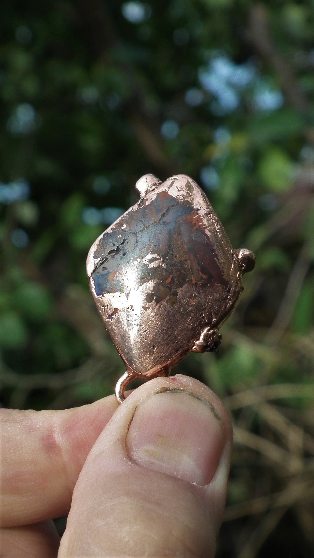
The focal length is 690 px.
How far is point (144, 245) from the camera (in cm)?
10.6
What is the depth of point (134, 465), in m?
0.094
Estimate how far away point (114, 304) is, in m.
0.106
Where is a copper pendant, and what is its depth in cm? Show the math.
Location: (165, 278)
Endpoints: (120, 402), (184, 175)
Span in pixels = sqrt((184 - 120)^2 + (402 - 175)^2) = 236 px
Actual span: about 3.6 cm
Distance = focal length * actual span / span in pixels = 690 * 3.6 / 236 = 10.5 cm
